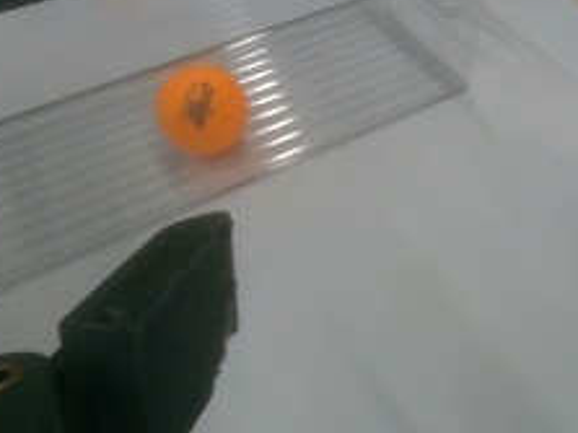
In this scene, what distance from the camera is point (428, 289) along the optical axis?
0.721 feet

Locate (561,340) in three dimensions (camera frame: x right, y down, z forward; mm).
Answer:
(102, 47, 198)

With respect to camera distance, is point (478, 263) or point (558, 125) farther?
point (558, 125)

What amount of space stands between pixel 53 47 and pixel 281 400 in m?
0.20

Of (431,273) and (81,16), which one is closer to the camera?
(431,273)

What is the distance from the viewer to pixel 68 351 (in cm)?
6.8

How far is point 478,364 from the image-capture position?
0.20 metres

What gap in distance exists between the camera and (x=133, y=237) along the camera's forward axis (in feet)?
0.83

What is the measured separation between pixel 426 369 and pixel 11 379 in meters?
0.16

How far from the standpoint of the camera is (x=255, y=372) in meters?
0.21

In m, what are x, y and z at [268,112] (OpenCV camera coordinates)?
(-0.008, -0.046, 0.252)

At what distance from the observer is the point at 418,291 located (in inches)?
8.66

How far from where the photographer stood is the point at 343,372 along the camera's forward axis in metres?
0.20

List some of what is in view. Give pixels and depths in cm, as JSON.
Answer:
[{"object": "ball", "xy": [203, 112], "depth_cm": 25.0}]

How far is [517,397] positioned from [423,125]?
141 millimetres

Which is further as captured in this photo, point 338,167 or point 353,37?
point 338,167

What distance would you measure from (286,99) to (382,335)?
10.9 centimetres

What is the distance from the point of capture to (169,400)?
7.5 cm
